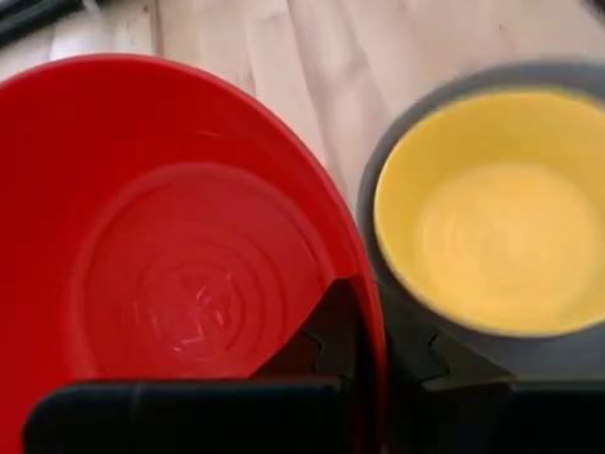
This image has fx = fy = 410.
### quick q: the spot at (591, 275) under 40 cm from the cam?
yep

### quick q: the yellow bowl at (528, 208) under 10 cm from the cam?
nope

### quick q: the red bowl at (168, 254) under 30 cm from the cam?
yep

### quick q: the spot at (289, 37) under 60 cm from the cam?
yep

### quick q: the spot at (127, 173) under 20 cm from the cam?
yep

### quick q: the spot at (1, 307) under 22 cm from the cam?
yep

